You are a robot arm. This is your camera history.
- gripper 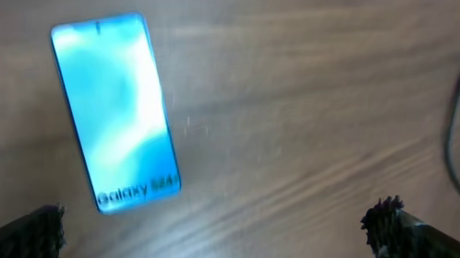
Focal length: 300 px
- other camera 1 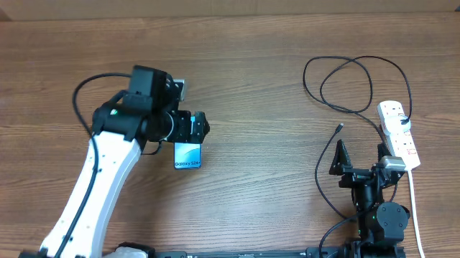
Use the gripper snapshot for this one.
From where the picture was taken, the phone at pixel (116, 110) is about 24.7 cm away.
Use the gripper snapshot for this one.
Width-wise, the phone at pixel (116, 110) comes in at 7.5 cm.
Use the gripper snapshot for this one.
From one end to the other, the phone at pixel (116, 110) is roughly 15.7 cm.
